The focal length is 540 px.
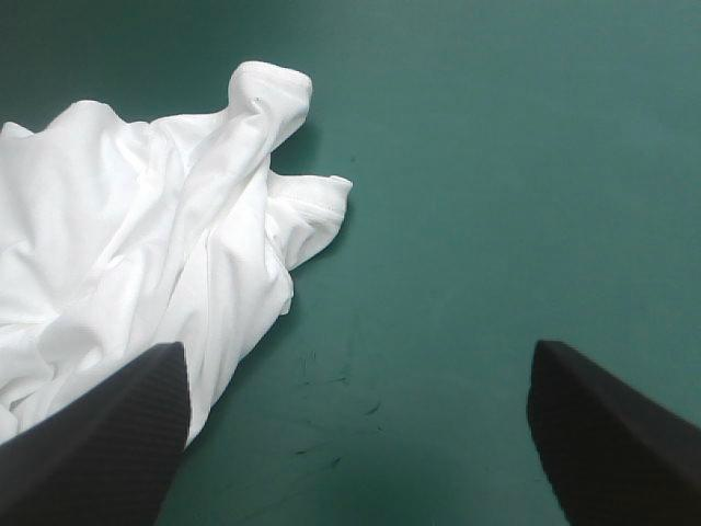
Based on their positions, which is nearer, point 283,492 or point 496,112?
point 283,492

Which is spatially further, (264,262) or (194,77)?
(194,77)

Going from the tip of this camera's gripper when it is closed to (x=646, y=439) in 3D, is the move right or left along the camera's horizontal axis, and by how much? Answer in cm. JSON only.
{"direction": "right", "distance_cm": 4.2}

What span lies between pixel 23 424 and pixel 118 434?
9.78 inches

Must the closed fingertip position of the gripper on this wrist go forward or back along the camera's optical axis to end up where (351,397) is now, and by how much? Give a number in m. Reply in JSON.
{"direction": "forward", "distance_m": 0.174}

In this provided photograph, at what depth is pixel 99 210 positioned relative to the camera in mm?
324

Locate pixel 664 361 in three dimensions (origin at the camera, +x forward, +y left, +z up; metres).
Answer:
(0.298, -0.172, -0.067)

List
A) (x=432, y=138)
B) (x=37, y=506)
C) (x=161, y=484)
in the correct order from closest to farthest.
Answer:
1. (x=37, y=506)
2. (x=161, y=484)
3. (x=432, y=138)

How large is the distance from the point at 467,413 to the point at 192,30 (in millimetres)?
326

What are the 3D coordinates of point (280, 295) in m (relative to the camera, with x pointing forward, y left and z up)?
(0.297, 0.038, -0.032)

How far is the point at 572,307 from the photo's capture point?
0.31 meters

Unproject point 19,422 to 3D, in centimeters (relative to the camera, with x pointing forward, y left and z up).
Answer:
(29.1, 17.6, -9.9)

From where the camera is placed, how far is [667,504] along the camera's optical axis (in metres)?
0.07

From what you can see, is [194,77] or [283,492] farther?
[194,77]

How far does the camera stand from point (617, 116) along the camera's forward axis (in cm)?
36.1

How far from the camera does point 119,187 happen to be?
0.34 meters

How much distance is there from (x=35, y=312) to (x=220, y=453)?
129mm

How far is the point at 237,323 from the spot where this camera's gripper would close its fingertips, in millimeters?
174

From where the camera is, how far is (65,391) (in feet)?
0.95

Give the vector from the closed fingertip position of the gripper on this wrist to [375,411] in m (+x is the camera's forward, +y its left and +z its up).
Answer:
(0.171, -0.013, -0.062)

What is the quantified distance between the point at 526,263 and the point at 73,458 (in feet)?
0.94

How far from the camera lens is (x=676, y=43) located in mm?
383

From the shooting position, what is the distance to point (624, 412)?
8.8 centimetres

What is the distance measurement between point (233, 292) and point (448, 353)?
123 mm

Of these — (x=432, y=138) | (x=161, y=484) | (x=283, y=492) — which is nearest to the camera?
(x=161, y=484)

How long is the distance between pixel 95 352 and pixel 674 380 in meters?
0.31

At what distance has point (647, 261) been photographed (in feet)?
1.05
